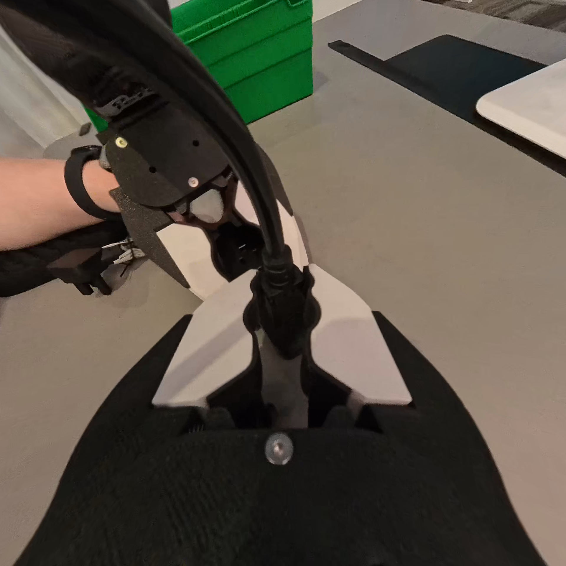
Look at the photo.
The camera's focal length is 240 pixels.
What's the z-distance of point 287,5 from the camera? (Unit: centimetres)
25.5
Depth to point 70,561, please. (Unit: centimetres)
3.7
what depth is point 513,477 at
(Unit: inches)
4.5
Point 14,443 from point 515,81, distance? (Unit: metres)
0.561
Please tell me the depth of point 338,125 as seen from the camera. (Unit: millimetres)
290
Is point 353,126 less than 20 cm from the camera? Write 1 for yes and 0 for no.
0
